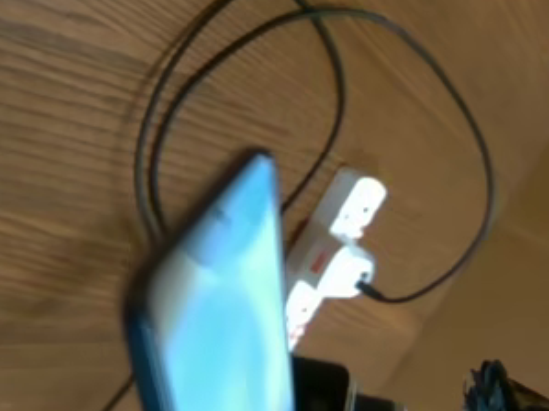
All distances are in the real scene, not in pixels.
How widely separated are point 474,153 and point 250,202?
605 mm

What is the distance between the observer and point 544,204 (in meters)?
0.83

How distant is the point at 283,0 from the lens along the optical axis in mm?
395

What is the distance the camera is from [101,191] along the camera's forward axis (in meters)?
0.36

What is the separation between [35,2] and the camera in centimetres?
27.8

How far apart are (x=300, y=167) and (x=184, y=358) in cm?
37.3

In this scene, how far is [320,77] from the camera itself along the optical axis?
459mm

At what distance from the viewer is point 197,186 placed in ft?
1.39

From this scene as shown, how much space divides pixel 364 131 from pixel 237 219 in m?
0.40

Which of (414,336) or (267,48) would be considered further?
(414,336)

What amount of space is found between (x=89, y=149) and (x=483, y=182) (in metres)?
0.56

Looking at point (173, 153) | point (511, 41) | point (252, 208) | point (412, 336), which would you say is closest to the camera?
point (252, 208)

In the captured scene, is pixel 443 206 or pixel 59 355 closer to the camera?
pixel 59 355

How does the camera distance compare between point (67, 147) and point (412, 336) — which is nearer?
point (67, 147)

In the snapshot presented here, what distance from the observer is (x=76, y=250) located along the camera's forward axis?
0.37 metres

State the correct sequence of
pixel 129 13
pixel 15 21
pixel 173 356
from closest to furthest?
pixel 173 356
pixel 15 21
pixel 129 13

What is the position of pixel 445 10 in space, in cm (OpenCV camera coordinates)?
(14.4, -16.8, 53.0)

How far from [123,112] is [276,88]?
0.13 meters

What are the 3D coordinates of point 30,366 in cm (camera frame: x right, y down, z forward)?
(-16.8, 11.1, 39.5)

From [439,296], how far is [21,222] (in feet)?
2.15

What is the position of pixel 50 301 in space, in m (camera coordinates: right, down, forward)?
(-0.148, 0.064, 0.379)

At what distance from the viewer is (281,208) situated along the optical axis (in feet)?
1.66

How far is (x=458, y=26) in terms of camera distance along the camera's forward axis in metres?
0.56
